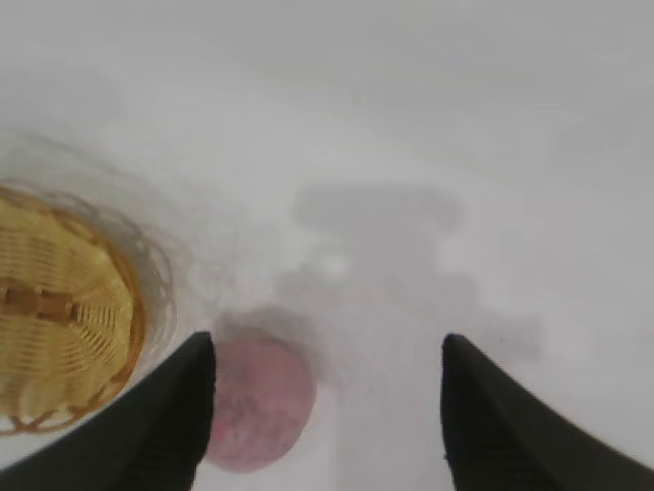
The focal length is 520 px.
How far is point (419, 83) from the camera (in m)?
0.27
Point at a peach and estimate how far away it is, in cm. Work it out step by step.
Position in the image: (265, 402)
Opposite edges: (257, 470), (268, 336)
Span in pixels = sqrt((268 - 257)**2 + (470 - 336)**2) = 134 px
Actual span ~ 6.3 cm
Distance from the camera = focal length * actual span / span in pixels = 520 * 6.3 / 134 = 24.4 cm
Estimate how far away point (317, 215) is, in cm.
27.3
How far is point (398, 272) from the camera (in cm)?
26.7
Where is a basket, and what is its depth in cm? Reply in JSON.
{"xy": [61, 321], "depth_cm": 27.1}
